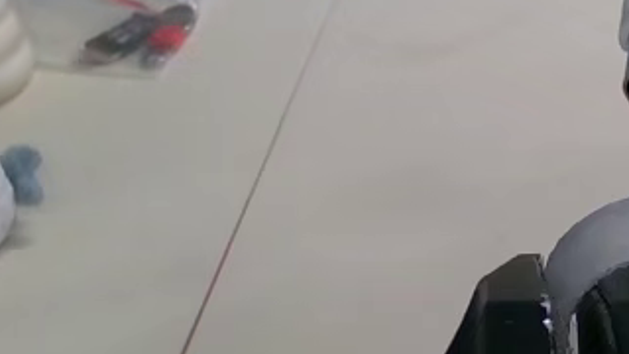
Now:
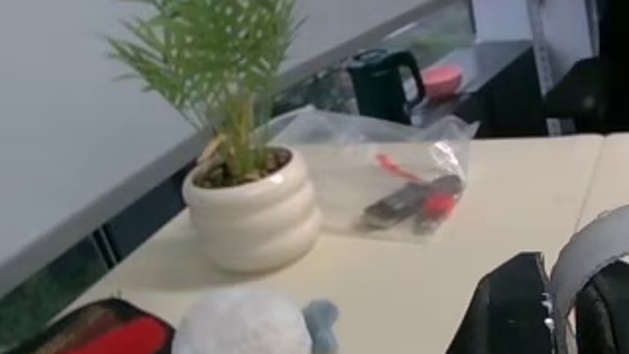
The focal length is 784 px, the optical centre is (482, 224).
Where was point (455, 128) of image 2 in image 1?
out of view
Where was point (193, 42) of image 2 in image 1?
out of view
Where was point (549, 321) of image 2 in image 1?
on the gripper
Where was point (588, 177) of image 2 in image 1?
[328, 7]
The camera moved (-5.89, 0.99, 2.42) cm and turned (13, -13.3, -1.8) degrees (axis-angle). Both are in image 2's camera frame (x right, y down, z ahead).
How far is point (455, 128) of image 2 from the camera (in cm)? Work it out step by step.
In image 1: out of view, so can't triangulate
Depth by eye: about 70.2 cm
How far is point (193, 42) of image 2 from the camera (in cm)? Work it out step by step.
In image 1: out of view, so can't triangulate
Depth by eye: about 53.0 cm
